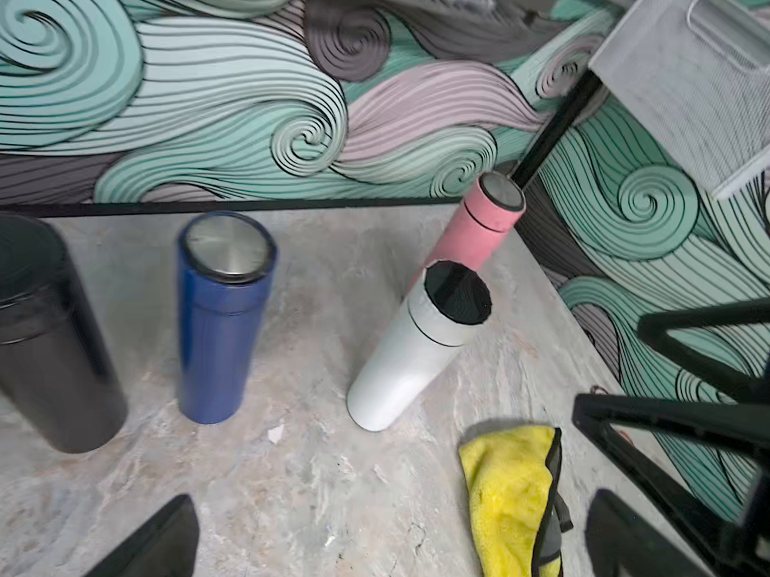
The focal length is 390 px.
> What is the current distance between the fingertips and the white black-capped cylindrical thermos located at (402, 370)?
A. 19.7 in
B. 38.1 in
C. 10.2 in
C. 10.2 in
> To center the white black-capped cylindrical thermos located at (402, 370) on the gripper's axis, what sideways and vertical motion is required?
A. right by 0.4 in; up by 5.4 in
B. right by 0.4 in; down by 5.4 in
B. right by 0.4 in; down by 5.4 in
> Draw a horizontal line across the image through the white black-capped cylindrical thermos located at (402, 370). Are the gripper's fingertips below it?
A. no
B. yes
B. yes
